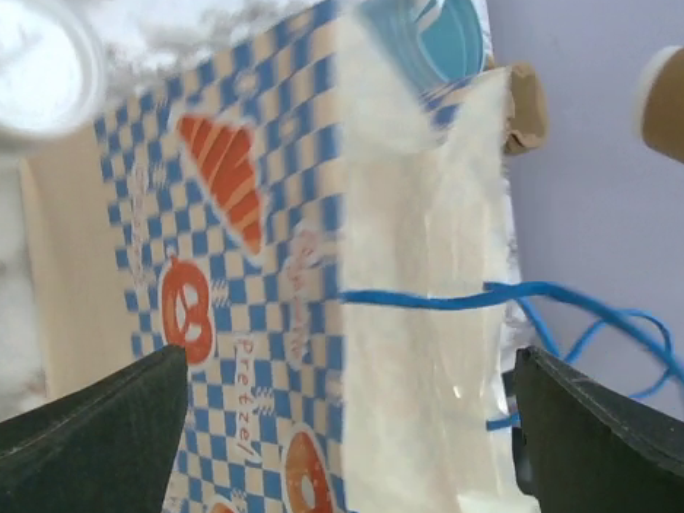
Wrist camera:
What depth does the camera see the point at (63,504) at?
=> 90 mm.
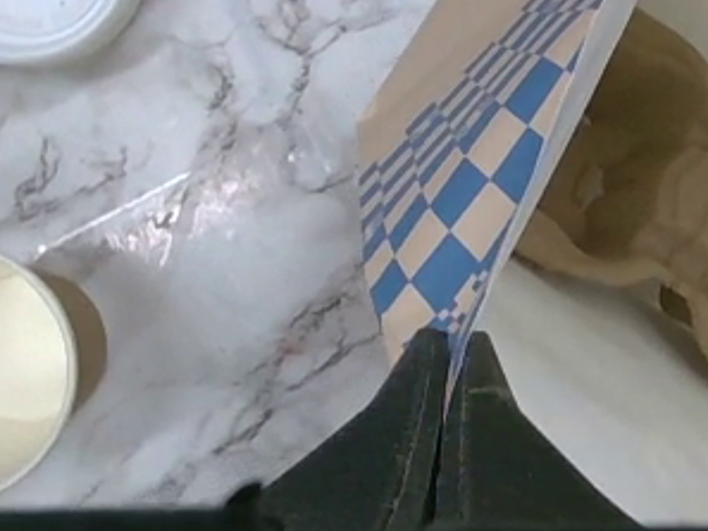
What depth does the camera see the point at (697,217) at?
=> 311 mm.
